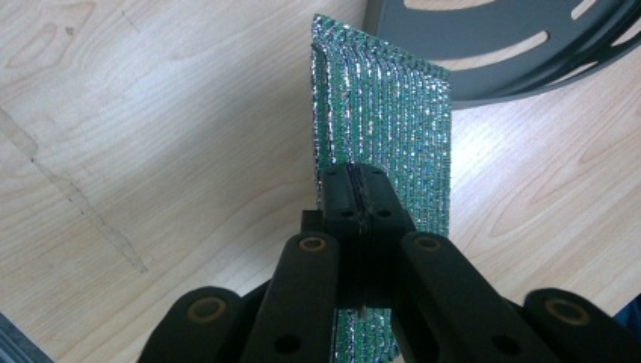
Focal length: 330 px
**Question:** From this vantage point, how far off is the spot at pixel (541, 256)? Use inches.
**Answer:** About 9.8 inches from the camera.

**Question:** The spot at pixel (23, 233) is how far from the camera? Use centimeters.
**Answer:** Close to 19.9 centimeters.

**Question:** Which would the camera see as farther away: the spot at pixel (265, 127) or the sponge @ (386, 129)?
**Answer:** The spot at pixel (265, 127) is the farther one.

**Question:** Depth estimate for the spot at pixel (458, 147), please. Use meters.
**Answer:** I'd estimate 0.231 meters.

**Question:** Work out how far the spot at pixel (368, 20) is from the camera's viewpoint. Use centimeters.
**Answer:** 21.1 centimeters, roughly.

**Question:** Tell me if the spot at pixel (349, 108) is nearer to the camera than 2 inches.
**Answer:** No

